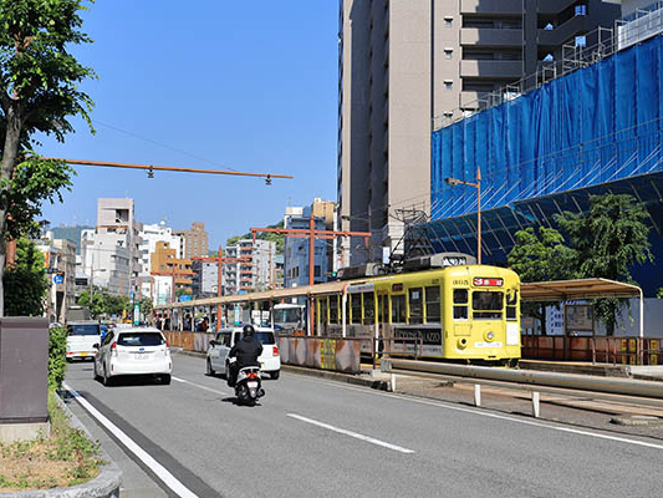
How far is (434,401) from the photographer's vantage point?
17681 mm

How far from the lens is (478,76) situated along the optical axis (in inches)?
2908

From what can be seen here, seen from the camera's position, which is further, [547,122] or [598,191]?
[547,122]

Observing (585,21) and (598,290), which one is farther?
(585,21)

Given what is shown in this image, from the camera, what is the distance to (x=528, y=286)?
26854mm

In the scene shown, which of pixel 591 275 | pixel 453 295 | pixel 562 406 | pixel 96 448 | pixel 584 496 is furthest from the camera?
pixel 591 275

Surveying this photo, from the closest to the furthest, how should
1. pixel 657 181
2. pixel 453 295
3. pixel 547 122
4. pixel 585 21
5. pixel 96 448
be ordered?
pixel 96 448
pixel 453 295
pixel 657 181
pixel 547 122
pixel 585 21

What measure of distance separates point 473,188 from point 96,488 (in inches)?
2320

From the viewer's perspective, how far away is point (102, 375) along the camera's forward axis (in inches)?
922

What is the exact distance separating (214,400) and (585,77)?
140 ft

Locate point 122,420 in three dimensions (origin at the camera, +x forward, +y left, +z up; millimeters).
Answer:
(14243, 3724, -3048)

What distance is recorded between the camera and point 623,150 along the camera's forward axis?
158 feet

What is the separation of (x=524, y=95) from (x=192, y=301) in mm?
28360

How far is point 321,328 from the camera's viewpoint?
32.1 meters

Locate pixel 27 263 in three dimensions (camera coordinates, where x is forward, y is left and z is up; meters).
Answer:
(47.37, 17.99, -0.85)

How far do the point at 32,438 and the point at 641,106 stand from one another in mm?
45004

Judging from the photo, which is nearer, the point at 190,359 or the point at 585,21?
the point at 190,359

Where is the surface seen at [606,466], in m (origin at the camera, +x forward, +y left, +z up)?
(9.40, -3.22, -2.55)

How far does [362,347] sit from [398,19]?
53899 millimetres

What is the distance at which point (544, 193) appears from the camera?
54.1 meters

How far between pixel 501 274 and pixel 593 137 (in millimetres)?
29369

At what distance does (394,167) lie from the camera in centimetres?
7396

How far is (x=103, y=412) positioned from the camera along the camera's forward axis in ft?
50.6
